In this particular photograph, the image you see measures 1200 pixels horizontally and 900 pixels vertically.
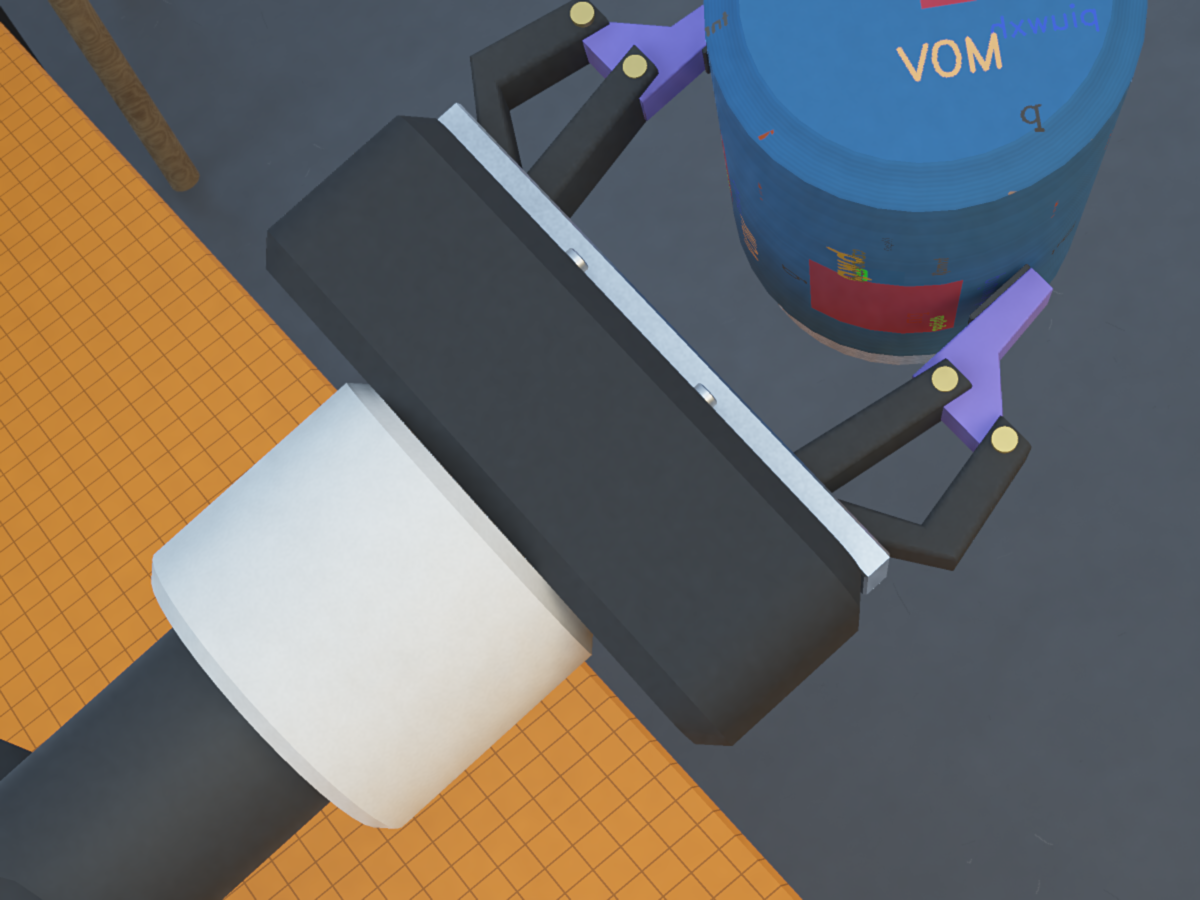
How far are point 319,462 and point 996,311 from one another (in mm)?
124

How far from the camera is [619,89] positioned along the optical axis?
371 millimetres

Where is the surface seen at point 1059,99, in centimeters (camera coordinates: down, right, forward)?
(-5.5, 7.2, 30.9)

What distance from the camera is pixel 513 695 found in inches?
13.68

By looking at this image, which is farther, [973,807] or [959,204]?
[973,807]

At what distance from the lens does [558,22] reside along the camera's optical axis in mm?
377

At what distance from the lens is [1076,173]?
32.6 cm

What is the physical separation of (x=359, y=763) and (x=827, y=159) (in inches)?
5.01

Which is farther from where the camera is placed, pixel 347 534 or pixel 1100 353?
pixel 1100 353

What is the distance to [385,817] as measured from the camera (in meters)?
0.348

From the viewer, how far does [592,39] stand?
37.7 cm

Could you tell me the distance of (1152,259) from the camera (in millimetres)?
1457

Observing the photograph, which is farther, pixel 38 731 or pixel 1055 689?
pixel 1055 689

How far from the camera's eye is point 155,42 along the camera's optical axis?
1.933 m

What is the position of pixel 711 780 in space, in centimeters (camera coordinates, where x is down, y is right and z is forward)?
(21.9, 7.4, 131.5)

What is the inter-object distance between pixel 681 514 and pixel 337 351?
4.329 ft

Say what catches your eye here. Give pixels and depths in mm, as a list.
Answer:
- jar (912, 151): 310 mm

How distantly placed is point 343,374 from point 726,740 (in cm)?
129.0
